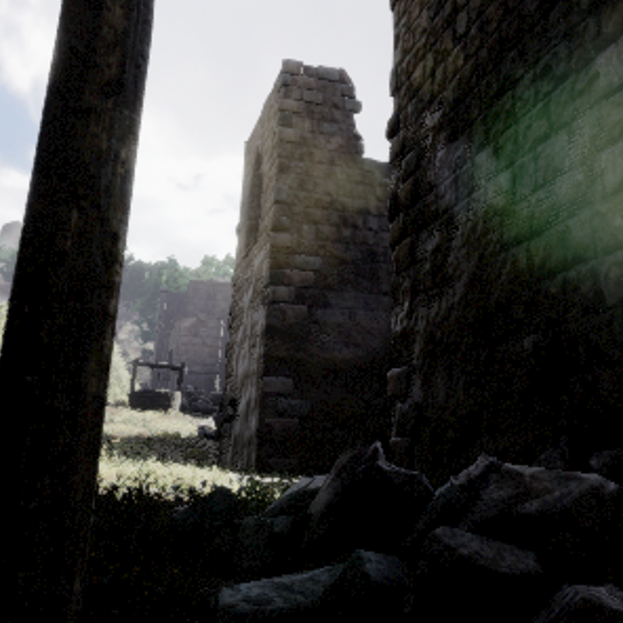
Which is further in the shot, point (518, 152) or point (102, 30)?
point (518, 152)

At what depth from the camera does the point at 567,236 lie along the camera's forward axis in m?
5.40

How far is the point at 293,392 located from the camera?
1624 centimetres

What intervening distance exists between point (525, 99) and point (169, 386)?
4443cm

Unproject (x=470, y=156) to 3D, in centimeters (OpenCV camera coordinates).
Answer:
(180, -174, 729)

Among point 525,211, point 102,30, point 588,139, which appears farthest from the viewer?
point 525,211

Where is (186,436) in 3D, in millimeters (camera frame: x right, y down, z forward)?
(-4060, 4019, 25045)

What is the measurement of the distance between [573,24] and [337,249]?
11.8 metres

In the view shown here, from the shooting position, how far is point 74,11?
3.11m

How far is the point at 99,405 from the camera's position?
3.15 metres

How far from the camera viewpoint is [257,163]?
67.0ft

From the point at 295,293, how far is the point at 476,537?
549 inches

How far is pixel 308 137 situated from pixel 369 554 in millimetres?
15216

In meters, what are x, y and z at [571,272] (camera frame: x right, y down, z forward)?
(2.14, -0.31, 5.33)

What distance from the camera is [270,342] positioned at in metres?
16.3

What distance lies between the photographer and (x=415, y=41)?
30.4 feet

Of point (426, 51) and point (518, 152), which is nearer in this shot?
point (518, 152)

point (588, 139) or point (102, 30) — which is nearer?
point (102, 30)

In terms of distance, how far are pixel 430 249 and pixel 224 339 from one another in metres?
49.0

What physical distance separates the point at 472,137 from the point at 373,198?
33.9 ft

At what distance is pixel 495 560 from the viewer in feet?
8.81

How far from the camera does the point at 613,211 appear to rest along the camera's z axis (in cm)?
480

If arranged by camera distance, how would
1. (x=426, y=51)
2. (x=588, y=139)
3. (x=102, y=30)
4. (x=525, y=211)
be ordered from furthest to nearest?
(x=426, y=51) → (x=525, y=211) → (x=588, y=139) → (x=102, y=30)
